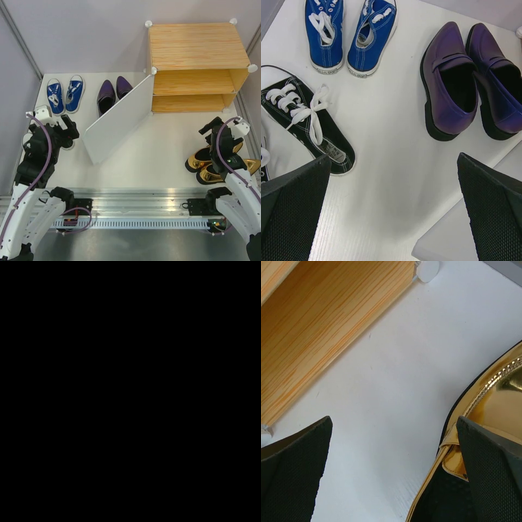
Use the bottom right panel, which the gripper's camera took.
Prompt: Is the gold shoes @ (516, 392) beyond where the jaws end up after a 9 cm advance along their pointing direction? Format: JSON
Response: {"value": false}

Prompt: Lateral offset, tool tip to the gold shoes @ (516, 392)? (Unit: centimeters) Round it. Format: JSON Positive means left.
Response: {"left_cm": -12}

